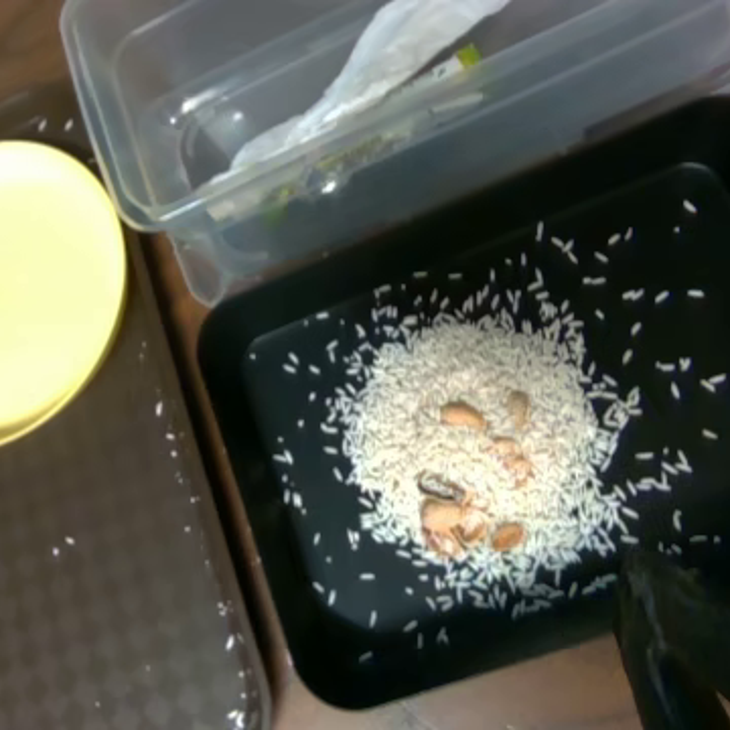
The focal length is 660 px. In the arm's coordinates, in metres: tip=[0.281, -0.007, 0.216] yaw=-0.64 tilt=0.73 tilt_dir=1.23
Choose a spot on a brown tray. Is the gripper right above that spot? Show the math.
Brown tray: at (110, 645)
Where the gripper would land: (405, 559)
Offset right in the image ≈ -0.147 m
Offset up in the image ≈ -0.044 m
Image right, in the arm's axes = (cos(yaw), sin(yaw)) = (cos(-0.64), sin(-0.64)) = (0.802, -0.597)
Image up, in the arm's axes = (-sin(yaw), cos(yaw)) = (0.597, 0.802)
Move = offset right × image right + offset up × image up = -0.147 × (0.802, -0.597) + (-0.044) × (0.597, 0.802) = (-0.144, 0.052) m
New position = tip + move = (0.281, -0.007) + (-0.144, 0.052) = (0.137, 0.045) m
Distance to move = √((-0.144)² + 0.052²) = 0.153 m
Lined up (within 0.02 m)? 0.153 ≥ 0.02, so no
